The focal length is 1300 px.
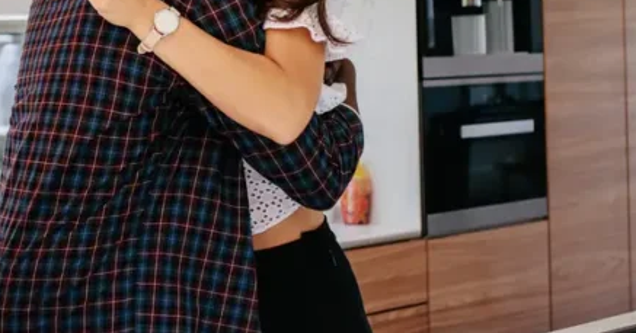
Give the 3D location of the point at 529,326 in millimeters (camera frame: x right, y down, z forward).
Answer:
(654, 498, 4233)

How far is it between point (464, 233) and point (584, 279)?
621 millimetres

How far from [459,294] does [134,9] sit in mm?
2561

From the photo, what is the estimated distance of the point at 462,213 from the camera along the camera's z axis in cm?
399

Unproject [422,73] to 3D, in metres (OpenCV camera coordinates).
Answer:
(0.30, -0.27, 3.86)

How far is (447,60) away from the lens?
394 centimetres

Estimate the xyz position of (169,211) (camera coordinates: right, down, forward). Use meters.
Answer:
(-0.19, 0.06, 1.65)

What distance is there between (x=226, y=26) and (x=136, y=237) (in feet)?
0.96

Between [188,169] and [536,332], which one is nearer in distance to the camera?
[188,169]

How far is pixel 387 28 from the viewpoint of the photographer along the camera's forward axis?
3860 mm

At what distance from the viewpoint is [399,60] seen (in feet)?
12.6

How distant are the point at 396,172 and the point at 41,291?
2.38m

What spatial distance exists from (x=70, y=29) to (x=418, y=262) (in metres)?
2.34

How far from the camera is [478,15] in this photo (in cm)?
403

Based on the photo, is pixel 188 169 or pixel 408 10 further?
pixel 408 10

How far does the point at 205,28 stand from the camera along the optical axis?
5.34 ft

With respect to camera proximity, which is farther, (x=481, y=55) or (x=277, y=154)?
(x=481, y=55)

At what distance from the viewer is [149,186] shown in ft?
5.41

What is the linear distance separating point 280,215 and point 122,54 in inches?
13.4

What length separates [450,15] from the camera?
3971 mm

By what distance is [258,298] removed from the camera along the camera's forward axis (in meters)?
1.76
